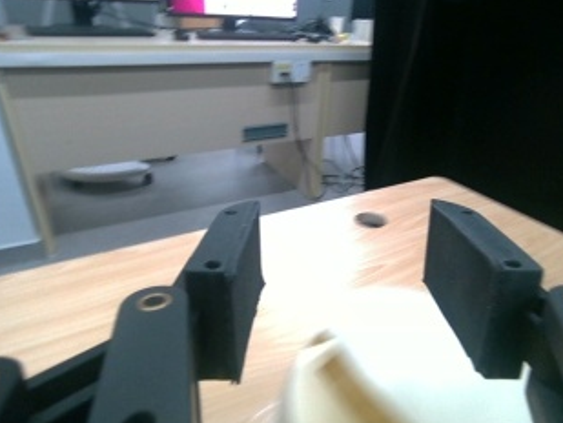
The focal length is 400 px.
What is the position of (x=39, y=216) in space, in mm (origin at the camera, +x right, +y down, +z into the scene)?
(-854, 16, 1442)

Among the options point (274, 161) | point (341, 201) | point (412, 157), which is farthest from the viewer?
point (274, 161)

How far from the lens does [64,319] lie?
1.374ft

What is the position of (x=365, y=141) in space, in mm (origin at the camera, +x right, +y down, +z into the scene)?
(359, -300, 1670)

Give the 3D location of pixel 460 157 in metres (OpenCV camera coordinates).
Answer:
(0.740, -0.223, 1.591)

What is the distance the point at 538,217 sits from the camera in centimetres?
133.9

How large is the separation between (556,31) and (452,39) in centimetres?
36.7

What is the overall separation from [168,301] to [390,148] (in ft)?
5.358

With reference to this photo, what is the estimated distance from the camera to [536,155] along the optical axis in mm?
1304

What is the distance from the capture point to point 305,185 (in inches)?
77.25

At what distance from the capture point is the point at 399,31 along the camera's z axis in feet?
4.699

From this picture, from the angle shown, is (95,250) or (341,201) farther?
(95,250)

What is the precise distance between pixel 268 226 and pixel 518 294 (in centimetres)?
52.3

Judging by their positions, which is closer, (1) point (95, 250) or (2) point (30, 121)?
(2) point (30, 121)

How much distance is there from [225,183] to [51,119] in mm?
898

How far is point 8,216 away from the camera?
139.2 cm

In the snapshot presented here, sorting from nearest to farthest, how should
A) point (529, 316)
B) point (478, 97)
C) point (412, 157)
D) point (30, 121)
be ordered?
point (529, 316)
point (30, 121)
point (478, 97)
point (412, 157)

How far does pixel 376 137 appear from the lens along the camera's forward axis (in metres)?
1.639

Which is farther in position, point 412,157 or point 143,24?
point 143,24

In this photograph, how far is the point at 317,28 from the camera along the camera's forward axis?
6.228 feet

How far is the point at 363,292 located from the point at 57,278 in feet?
1.181

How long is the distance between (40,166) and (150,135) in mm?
374

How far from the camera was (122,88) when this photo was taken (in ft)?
4.546
